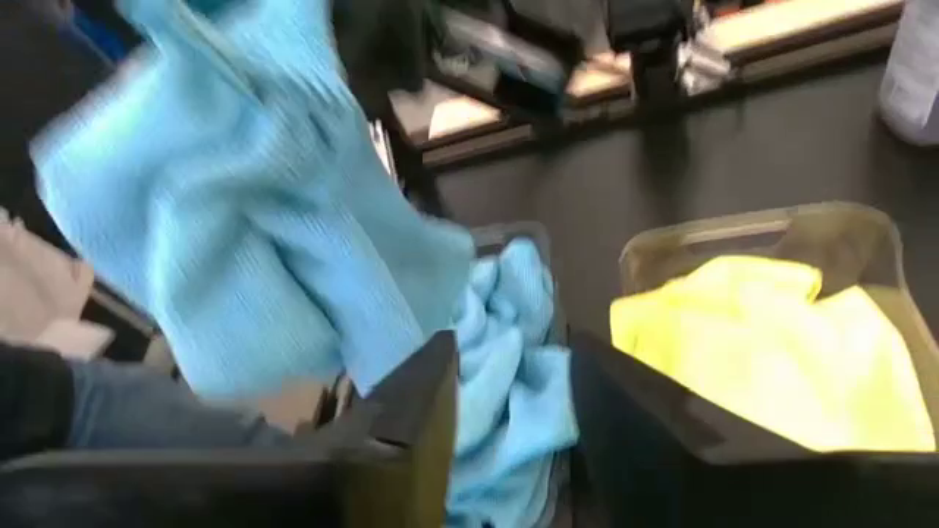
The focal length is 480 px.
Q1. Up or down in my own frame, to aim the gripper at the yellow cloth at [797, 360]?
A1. It's down in the gripper's frame.

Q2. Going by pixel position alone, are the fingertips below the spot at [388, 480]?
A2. No.

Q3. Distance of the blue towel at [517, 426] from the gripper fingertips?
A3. Looks like 21.8 cm.

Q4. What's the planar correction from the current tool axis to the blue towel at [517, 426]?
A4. Move the gripper 2.0 cm right and 15.0 cm down.

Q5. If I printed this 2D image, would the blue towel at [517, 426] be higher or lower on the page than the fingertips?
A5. The blue towel at [517, 426] is lower in the 2D image.

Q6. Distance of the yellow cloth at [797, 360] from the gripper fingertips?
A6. Looks like 24.6 cm.

